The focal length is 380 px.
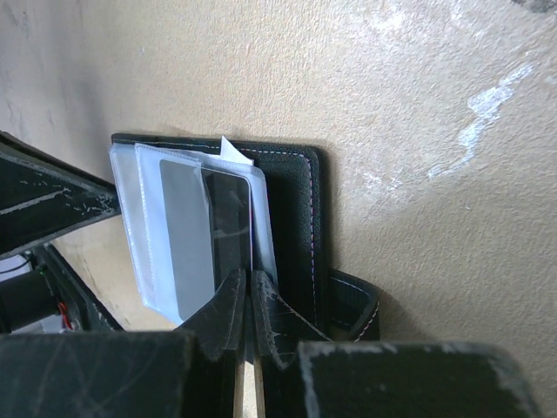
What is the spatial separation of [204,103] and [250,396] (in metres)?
0.113

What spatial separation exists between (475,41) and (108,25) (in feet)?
0.591

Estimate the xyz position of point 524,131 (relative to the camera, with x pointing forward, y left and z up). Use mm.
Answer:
(79, -49, 16)

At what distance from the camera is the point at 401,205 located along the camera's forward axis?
4.05 inches

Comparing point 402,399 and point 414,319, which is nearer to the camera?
point 402,399

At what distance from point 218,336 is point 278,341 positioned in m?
0.013

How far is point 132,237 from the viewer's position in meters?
0.209

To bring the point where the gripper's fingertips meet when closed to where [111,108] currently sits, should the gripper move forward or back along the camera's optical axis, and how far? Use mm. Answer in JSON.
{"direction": "forward", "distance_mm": 69}

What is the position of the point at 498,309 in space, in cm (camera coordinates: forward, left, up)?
(9.3, -5.2, -2.4)

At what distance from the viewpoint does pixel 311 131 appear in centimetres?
11.7

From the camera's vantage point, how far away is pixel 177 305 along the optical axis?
0.632 feet

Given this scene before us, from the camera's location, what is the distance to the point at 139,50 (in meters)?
0.175

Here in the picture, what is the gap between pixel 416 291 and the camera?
10.7 cm

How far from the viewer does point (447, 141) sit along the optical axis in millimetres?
90

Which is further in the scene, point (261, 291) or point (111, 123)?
point (111, 123)

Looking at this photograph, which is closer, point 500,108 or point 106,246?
point 500,108

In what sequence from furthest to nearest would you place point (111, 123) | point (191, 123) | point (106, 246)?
point (106, 246) → point (111, 123) → point (191, 123)

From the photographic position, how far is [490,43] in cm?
7.9

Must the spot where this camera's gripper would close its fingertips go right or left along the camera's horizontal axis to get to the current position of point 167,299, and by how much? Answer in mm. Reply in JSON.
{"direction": "left", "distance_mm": 49}

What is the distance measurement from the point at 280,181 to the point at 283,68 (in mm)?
36

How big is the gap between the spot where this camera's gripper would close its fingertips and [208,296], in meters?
0.034

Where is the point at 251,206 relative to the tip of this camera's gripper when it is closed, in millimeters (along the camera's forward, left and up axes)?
(-11, -1, 29)

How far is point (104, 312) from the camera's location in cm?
36.7

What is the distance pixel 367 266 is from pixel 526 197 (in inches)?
1.87

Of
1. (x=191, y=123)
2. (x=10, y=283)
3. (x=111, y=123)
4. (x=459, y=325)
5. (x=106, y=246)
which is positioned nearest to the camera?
(x=459, y=325)

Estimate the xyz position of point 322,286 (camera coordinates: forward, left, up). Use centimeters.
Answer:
(12.7, -1.4, -2.6)
